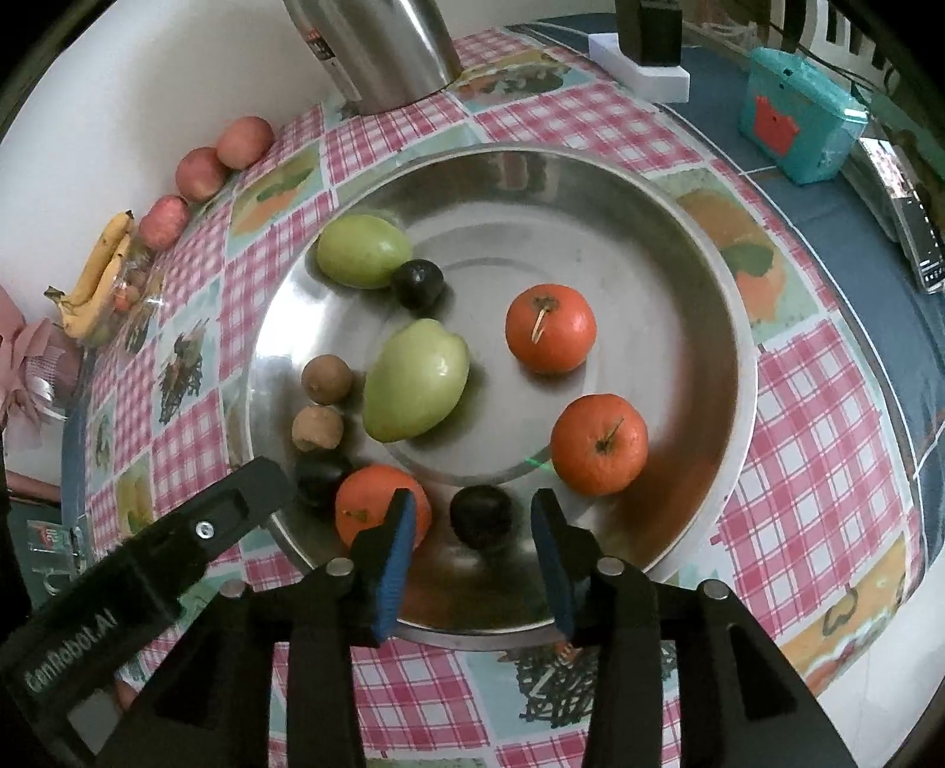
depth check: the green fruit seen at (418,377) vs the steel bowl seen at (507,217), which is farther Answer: the steel bowl
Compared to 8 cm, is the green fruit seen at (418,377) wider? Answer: no
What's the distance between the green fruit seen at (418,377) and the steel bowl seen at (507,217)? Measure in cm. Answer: roughly 11.1 cm
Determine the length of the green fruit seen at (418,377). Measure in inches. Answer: roughly 2.1 in
